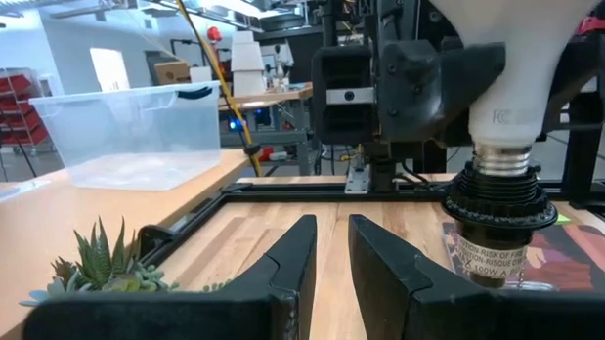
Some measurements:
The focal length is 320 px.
Give me the depth of the surface at (348, 268). Measure in centimeters. Round it. Just the number. 46
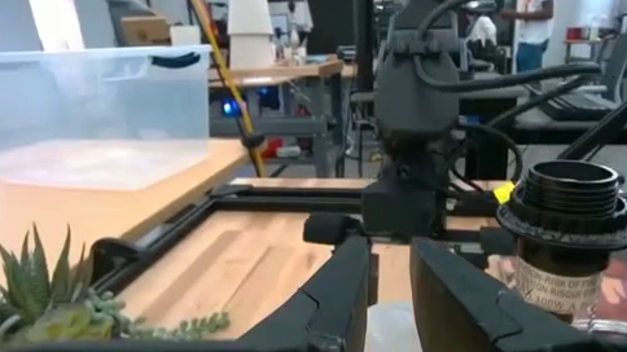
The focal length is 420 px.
Give me the depth of the surface at (51, 188). Measure in centimeters. Round it. Just the number. 88
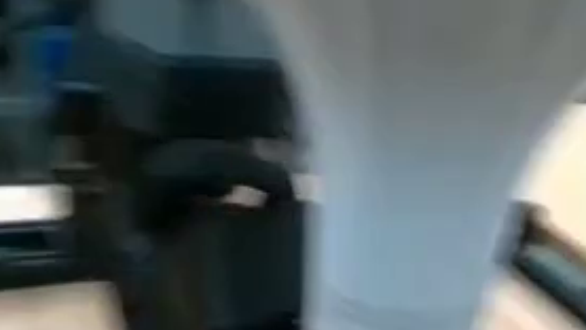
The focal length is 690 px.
Give me the depth of the surface at (565, 267). Measure in centimeters. Round it. Just the number. 62
